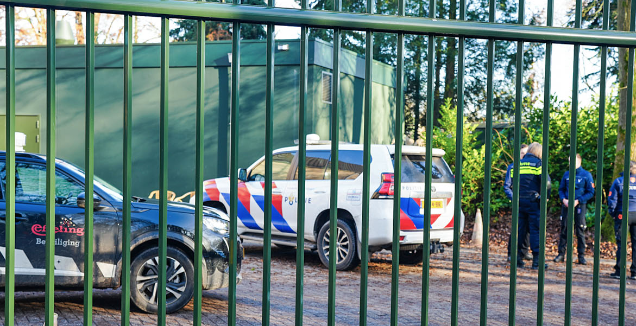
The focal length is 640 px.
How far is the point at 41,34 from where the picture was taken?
91.7ft

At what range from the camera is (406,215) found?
8983 millimetres

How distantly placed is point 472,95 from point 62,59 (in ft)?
66.0

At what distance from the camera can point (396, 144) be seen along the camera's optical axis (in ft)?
7.67

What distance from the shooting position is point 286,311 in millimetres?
7029

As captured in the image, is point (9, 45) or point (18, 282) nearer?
point (9, 45)

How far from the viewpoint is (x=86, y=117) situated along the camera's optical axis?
2.21 m

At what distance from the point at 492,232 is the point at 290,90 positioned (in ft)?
19.4

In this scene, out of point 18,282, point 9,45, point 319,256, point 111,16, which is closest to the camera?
point 9,45

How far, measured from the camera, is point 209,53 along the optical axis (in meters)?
16.2

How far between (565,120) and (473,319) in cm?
866

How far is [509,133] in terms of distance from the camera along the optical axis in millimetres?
15142

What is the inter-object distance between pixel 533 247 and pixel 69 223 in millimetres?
7105

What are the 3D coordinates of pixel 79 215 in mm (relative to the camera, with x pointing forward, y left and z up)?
(6422, 2386, -522)

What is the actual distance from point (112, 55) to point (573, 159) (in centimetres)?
1545

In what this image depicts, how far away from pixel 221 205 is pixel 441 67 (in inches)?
870

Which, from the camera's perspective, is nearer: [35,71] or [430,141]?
[430,141]

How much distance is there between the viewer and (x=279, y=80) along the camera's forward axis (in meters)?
15.4

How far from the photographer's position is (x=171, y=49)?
16.6 metres

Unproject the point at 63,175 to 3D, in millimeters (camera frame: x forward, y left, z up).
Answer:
(6709, 2658, -130)

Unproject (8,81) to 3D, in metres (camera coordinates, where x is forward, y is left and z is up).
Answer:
(2.17, 1.05, 0.28)

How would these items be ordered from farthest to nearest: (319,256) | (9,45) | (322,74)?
1. (322,74)
2. (319,256)
3. (9,45)

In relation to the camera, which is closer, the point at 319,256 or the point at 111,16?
the point at 319,256
